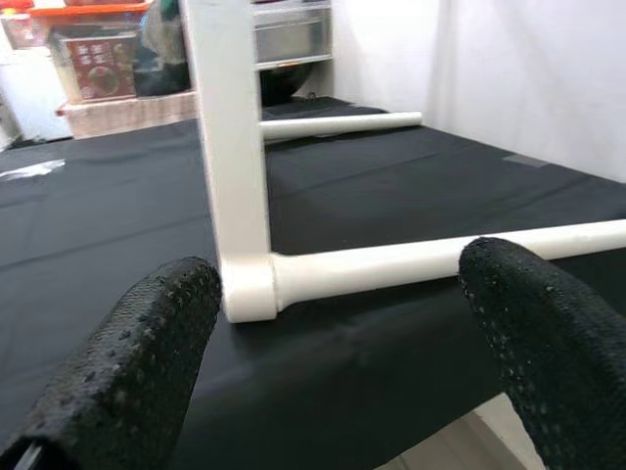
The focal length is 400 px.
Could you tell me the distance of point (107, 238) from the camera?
0.443 meters

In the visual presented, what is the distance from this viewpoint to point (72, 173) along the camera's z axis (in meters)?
0.658

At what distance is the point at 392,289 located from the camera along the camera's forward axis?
33.1 centimetres

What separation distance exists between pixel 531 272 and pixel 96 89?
4.848ft

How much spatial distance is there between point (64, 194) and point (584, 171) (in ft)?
2.449

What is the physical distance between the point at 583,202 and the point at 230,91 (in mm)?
445

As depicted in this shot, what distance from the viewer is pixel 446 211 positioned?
1.565 ft

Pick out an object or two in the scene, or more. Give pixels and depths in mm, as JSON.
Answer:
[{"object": "tabletop", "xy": [293, 362], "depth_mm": 284}]

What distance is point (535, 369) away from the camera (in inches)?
2.87

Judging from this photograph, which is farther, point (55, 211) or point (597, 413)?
point (55, 211)

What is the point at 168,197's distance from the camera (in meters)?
0.543

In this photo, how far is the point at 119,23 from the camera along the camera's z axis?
121.3 centimetres

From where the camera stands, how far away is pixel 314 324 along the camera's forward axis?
12.03 inches

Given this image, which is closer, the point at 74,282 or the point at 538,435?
the point at 538,435

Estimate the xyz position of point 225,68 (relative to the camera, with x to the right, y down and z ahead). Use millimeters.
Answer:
(-54, -98, 230)

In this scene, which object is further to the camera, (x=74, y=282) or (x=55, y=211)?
(x=55, y=211)

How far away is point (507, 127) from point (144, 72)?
44.54 inches

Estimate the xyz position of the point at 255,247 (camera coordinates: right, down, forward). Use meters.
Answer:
(-0.045, 0.007, 0.288)
